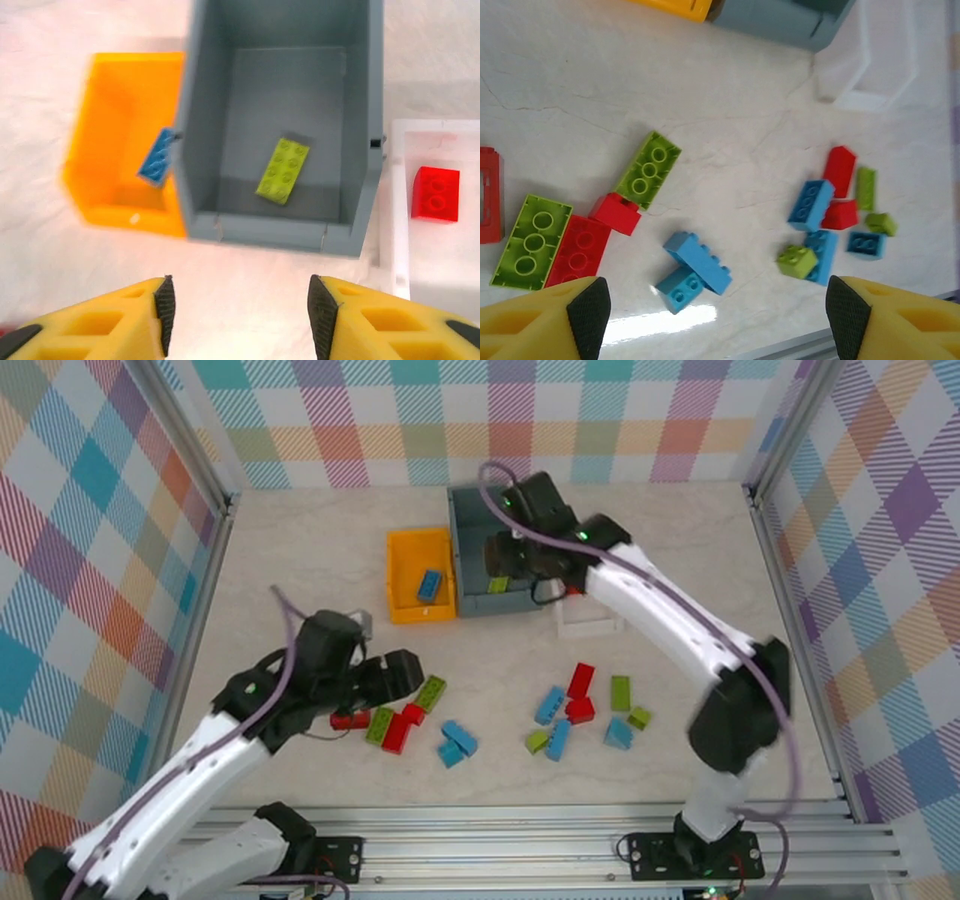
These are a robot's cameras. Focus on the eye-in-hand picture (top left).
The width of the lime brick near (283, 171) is 3.2 cm.
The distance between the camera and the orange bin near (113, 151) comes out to 34.3 cm.
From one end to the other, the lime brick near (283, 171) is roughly 6.5 cm.
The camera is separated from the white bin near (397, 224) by 21.6 cm.
